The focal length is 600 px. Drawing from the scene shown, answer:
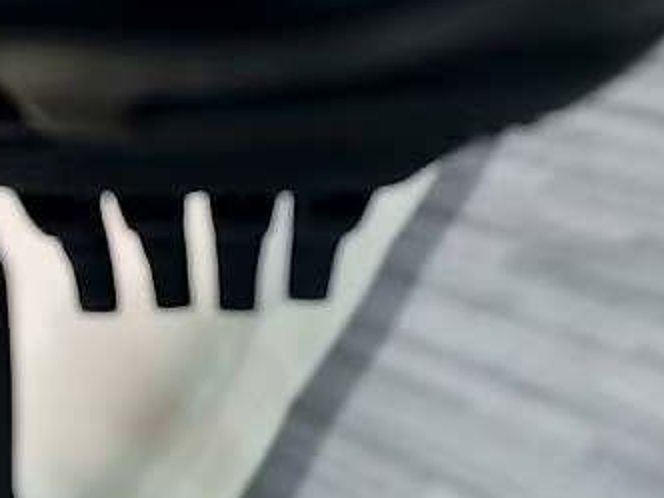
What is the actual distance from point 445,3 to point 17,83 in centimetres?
4.0

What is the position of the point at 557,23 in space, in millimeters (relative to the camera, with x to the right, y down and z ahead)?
(20, -20, 62)

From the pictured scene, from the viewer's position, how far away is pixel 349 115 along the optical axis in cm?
6.8

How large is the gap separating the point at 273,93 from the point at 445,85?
1.7 centimetres

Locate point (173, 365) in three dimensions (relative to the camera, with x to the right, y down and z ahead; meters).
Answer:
(-0.086, 0.063, 0.314)

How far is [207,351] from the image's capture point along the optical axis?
1.103 feet

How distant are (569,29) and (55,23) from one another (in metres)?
0.046

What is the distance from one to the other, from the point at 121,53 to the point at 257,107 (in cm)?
1.5

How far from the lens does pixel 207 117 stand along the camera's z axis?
0.065 metres

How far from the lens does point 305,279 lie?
0.130m

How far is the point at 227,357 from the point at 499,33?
12.53 inches

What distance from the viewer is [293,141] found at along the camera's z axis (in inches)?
2.86

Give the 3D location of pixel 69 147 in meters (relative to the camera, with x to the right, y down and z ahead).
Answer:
(-0.031, -0.012, 0.069)

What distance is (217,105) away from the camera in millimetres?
63

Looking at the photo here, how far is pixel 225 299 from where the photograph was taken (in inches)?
5.15

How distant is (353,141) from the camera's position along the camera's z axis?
0.074 metres

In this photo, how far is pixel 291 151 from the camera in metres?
0.075
